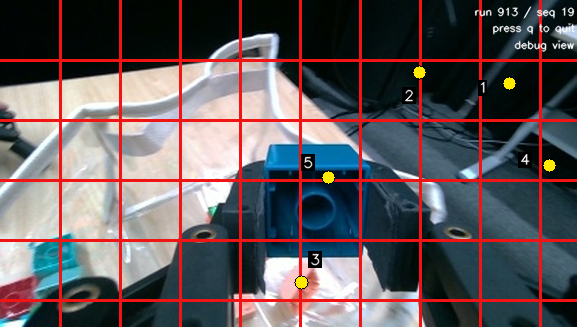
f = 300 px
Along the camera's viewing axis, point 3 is 0.29 m out.
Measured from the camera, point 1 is 1.64 m away.
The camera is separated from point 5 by 0.09 m.
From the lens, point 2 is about 1.72 m away.
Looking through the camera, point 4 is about 1.67 m away.
